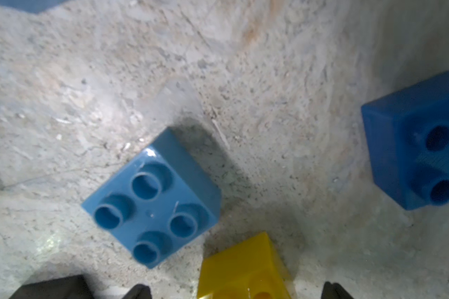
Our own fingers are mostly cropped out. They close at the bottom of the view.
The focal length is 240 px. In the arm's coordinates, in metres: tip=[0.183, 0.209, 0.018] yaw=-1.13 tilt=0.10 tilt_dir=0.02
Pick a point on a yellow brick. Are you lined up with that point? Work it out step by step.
Yellow brick: at (245, 285)
Where the gripper would land: (233, 296)
Offset right in the image ≈ 0.004 m
Offset up in the image ≈ 0.010 m
Image right, in the arm's axes = (cos(yaw), sin(yaw)) = (cos(-1.13), sin(-1.13)) = (0.427, -0.904)
Image up, in the arm's axes = (-sin(yaw), cos(yaw)) = (0.904, 0.427)
Move = offset right × image right + offset up × image up = 0.004 × (0.427, -0.904) + 0.010 × (0.904, 0.427) = (0.011, 0.001) m
Target = tip + move = (0.183, 0.209) + (0.011, 0.001) = (0.194, 0.210) m
Distance to move = √(0.011² + 0.001²) = 0.011 m
Lined up (within 0.02 m)? 0.011 < 0.02, so yes
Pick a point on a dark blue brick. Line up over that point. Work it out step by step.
Dark blue brick: at (436, 126)
Where the gripper would land: (233, 296)
Offset right in the image ≈ 0.059 m
Offset up in the image ≈ 0.066 m
Image right, in the arm's axes = (cos(yaw), sin(yaw)) = (cos(-1.13), sin(-1.13)) = (0.427, -0.904)
Image up, in the arm's axes = (-sin(yaw), cos(yaw)) = (0.904, 0.427)
Move = offset right × image right + offset up × image up = 0.059 × (0.427, -0.904) + 0.066 × (0.904, 0.427) = (0.085, -0.025) m
Target = tip + move = (0.183, 0.209) + (0.085, -0.025) = (0.268, 0.184) m
Distance to move = √(0.085² + (-0.025)²) = 0.089 m
Lined up to begin with (within 0.02 m)? 0.089 ≥ 0.02, so no
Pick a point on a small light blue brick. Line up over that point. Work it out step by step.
Small light blue brick: at (157, 204)
Where the gripper would land: (233, 296)
Offset right in the image ≈ -0.025 m
Offset up in the image ≈ 0.044 m
Image right, in the arm's axes = (cos(yaw), sin(yaw)) = (cos(-1.13), sin(-1.13)) = (0.427, -0.904)
Image up, in the arm's axes = (-sin(yaw), cos(yaw)) = (0.904, 0.427)
Move = offset right × image right + offset up × image up = -0.025 × (0.427, -0.904) + 0.044 × (0.904, 0.427) = (0.029, 0.041) m
Target = tip + move = (0.183, 0.209) + (0.029, 0.041) = (0.212, 0.250) m
Distance to move = √(0.029² + 0.041²) = 0.050 m
Lined up to begin with (within 0.02 m)? 0.050 ≥ 0.02, so no
